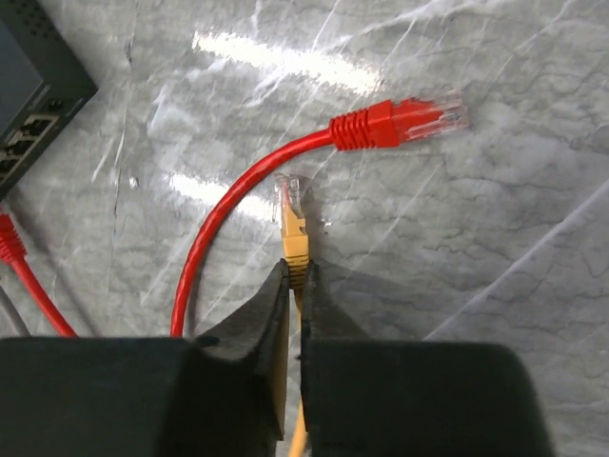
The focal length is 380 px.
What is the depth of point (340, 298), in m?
0.151
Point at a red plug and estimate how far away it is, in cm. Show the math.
Pixel: (387, 124)
Opposite edges: (333, 139), (462, 103)
Apparent size = sqrt((462 - 333)^2 + (139 - 103)^2) = 134 px
Real size: about 4.3 cm
Distance from the camera = focal length * real size / apparent size = 380 * 4.3 / 134 = 12.2 cm
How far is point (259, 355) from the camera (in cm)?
6.2
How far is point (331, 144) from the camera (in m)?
0.138
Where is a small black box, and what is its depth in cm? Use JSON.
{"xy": [48, 86], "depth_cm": 14.2}
